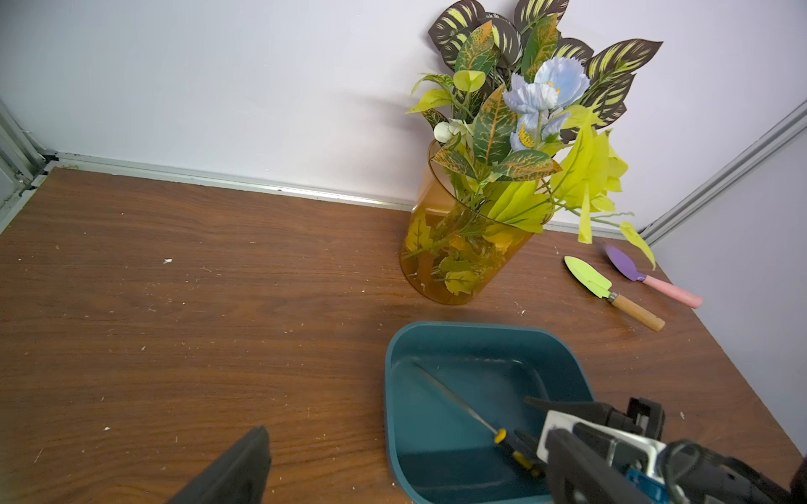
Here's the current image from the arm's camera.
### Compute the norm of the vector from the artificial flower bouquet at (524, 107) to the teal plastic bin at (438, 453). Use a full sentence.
The real-world distance between the artificial flower bouquet at (524, 107) and the teal plastic bin at (438, 453) is approximately 32.4 cm.

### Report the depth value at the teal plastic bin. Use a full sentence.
The range from the camera to the teal plastic bin is 30.8 cm.

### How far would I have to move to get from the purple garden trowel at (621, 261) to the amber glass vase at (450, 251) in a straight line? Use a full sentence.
A string stretched from the purple garden trowel at (621, 261) to the amber glass vase at (450, 251) would measure 48.0 cm.

